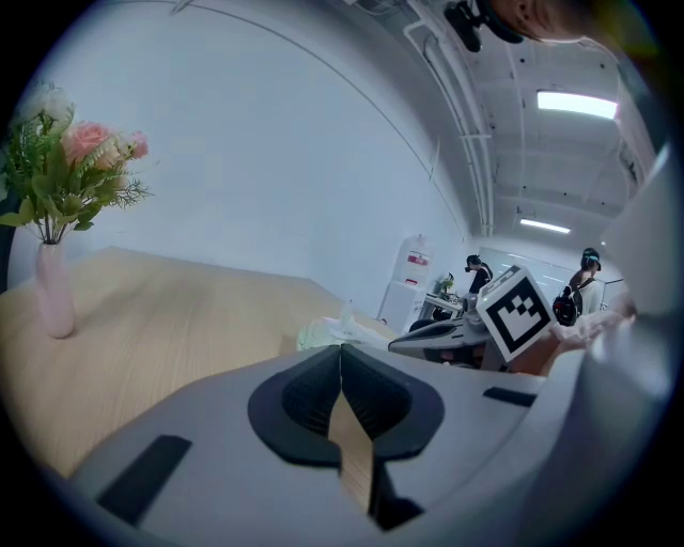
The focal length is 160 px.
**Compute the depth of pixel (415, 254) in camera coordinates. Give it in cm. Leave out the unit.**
134

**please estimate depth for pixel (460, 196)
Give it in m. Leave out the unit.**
2.40

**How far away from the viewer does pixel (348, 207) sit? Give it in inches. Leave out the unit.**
39

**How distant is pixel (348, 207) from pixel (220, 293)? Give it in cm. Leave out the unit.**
86

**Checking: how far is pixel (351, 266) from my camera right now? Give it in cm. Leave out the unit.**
112

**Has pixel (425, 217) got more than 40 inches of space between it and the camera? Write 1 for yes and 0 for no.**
1

